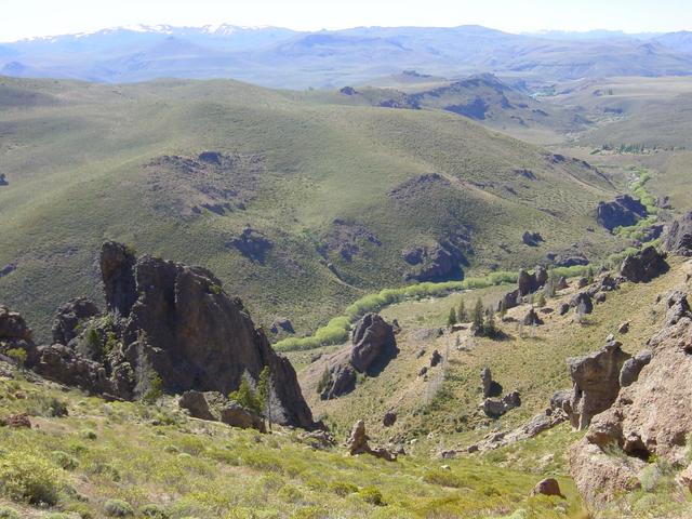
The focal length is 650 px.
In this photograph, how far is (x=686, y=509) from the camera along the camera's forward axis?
1622 cm

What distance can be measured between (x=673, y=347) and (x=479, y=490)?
10521 millimetres

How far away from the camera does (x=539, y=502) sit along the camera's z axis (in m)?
23.2

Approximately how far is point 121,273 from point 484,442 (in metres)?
37.4

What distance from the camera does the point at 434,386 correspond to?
237 ft

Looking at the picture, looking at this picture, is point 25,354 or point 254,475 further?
point 25,354

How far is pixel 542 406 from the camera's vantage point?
199 ft

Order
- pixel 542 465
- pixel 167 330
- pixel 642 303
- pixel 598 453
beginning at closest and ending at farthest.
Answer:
pixel 598 453 < pixel 542 465 < pixel 167 330 < pixel 642 303

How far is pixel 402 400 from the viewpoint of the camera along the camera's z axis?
7594 cm

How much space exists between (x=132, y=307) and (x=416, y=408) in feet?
104

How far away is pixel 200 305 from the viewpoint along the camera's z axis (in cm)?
6019

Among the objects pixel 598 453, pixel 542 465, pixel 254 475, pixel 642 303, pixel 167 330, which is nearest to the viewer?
pixel 598 453

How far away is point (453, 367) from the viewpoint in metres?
76.3

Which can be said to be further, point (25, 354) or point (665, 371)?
point (25, 354)

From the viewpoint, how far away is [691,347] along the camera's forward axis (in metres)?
23.2

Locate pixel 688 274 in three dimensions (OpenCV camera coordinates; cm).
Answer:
(3773, 161, 7194)

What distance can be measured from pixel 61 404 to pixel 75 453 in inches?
388

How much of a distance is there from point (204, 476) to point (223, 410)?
68.0 feet

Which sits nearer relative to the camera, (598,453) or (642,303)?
(598,453)

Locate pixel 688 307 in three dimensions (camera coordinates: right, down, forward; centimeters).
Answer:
(2616, 368, 4988)

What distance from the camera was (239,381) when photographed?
5925 centimetres

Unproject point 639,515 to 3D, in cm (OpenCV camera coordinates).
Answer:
(766, 668, 1703)

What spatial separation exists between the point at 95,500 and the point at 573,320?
2637 inches
